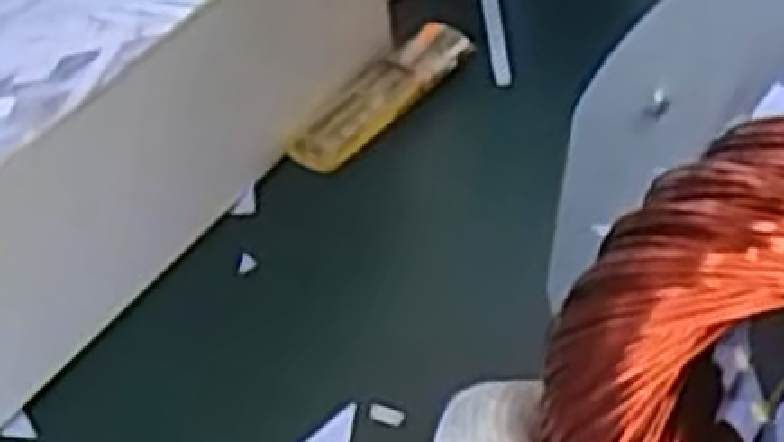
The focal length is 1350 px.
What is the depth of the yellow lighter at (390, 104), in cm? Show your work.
Opposite edges: (299, 166), (457, 29)
Actual span ≈ 7.6 cm
Span in pixels = √((457 - 299)² + (166 - 29)²) = 209 px
Distance from the camera = focal length · actual span / span in pixels = 1350 · 7.6 / 209 = 49.1 cm
